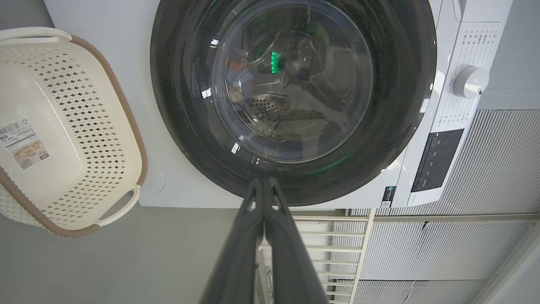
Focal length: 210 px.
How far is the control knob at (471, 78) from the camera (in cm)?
33.7
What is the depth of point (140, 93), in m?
0.404
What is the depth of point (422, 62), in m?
0.294
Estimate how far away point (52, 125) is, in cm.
37.6
